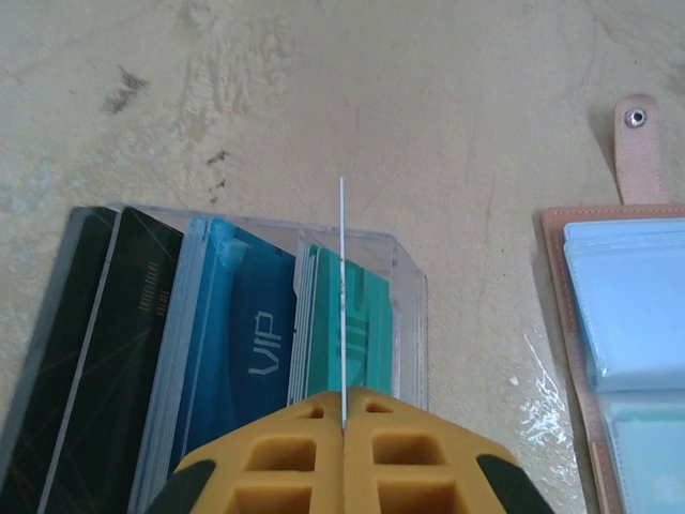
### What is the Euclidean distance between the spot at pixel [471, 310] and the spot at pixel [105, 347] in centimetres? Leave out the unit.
14.3

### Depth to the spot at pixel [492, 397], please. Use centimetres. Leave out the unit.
17.2

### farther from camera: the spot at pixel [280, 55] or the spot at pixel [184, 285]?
spot at pixel [280, 55]

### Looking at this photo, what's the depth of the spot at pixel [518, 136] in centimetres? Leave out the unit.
21.7

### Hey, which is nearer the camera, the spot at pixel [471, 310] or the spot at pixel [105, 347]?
spot at pixel [105, 347]

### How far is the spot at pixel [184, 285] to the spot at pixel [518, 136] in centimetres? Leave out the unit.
18.2

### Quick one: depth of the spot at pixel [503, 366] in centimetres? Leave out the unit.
17.7

